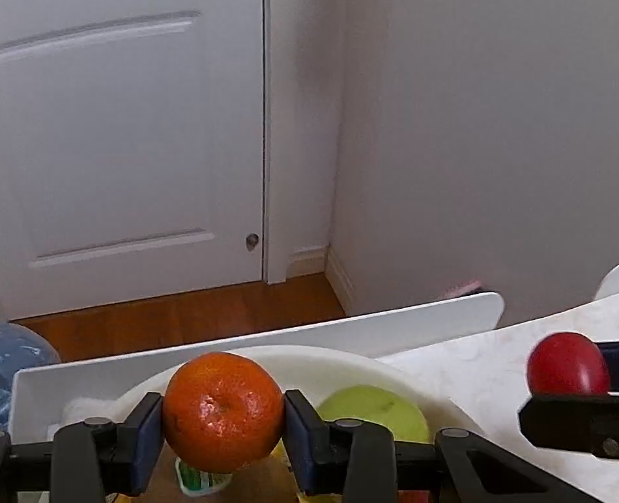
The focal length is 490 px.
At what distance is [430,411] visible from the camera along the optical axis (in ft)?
0.69

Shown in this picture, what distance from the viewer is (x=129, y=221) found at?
114.2 cm

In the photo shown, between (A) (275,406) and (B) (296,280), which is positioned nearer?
(A) (275,406)

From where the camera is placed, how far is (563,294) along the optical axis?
56.6 centimetres

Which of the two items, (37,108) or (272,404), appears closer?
(272,404)

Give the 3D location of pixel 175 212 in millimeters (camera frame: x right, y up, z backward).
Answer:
(-329, 100, -1172)

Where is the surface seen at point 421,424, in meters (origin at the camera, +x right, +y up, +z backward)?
(0.047, -0.068, -0.184)

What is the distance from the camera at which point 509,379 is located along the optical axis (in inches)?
10.42

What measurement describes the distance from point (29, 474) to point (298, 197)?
3.951 ft

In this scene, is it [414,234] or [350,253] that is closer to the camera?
[414,234]

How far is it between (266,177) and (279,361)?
3.300 ft

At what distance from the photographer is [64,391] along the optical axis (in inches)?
7.76

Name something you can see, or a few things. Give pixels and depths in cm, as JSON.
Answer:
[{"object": "mandarin", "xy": [223, 410], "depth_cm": 12.2}, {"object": "white panelled door", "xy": [101, 90], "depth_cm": 91.7}]

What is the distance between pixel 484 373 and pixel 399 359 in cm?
5.3

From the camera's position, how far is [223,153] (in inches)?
43.98

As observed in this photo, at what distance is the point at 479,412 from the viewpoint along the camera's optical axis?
24.6cm

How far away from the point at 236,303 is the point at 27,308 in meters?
0.60

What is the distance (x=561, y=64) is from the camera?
500 millimetres
